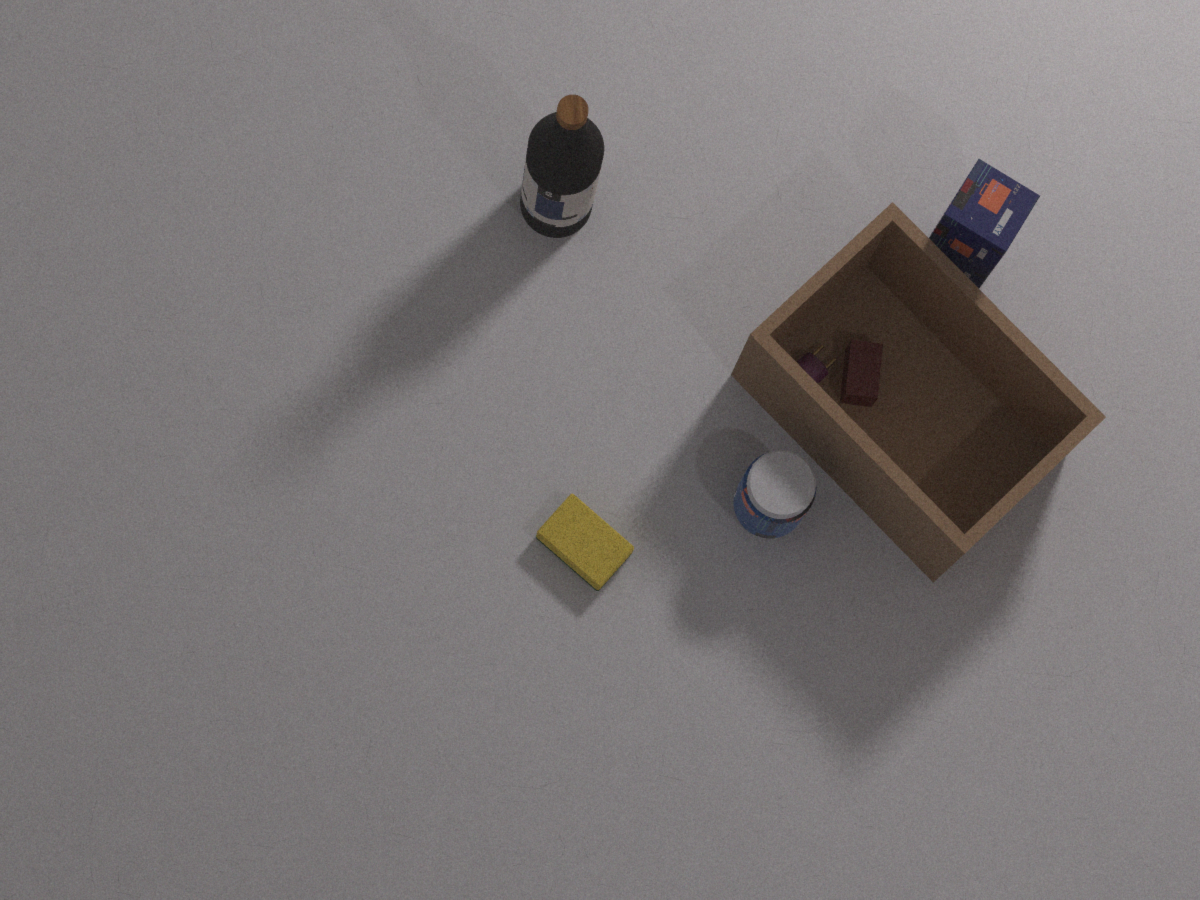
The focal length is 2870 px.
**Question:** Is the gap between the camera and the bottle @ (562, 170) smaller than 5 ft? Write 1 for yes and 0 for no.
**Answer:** 0

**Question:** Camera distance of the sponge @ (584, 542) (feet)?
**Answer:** about 9.5 ft

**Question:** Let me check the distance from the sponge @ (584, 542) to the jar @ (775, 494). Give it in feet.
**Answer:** about 0.7 ft

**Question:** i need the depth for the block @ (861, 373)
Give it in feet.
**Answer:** about 9.7 ft

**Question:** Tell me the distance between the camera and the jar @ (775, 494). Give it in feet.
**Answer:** about 9.3 ft

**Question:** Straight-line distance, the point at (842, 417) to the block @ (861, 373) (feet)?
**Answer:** about 0.5 ft

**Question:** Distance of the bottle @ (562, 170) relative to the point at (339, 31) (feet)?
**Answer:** about 1.2 ft

